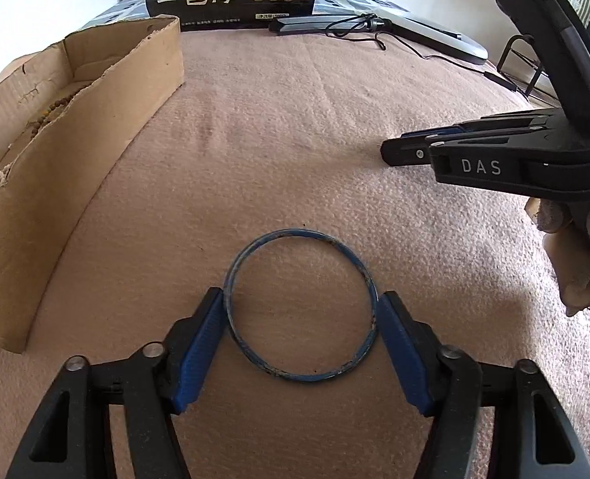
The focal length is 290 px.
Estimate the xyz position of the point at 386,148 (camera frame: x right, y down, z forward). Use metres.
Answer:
(0.060, -0.059, 0.174)

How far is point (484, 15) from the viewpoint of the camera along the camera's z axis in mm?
1100

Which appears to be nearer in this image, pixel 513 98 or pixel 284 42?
pixel 284 42

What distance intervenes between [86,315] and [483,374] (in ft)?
0.523

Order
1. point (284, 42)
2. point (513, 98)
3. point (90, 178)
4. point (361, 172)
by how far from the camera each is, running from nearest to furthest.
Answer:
point (90, 178)
point (361, 172)
point (284, 42)
point (513, 98)

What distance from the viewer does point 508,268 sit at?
0.141 meters

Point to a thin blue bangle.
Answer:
(299,232)

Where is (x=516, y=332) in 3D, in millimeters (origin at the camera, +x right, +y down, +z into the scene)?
(124, 55, 119)

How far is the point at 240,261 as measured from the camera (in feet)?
0.426

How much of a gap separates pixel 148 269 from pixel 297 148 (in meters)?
0.115

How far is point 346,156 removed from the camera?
176mm

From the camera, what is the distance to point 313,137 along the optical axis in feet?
0.604

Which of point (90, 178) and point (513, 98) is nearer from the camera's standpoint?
point (90, 178)

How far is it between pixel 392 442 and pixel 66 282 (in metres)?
0.170

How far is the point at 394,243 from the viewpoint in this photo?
0.472ft

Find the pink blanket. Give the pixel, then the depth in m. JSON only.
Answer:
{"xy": [299, 115], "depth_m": 0.197}

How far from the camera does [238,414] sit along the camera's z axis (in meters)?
0.095

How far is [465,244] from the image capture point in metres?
0.148

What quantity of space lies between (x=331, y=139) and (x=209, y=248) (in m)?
0.111
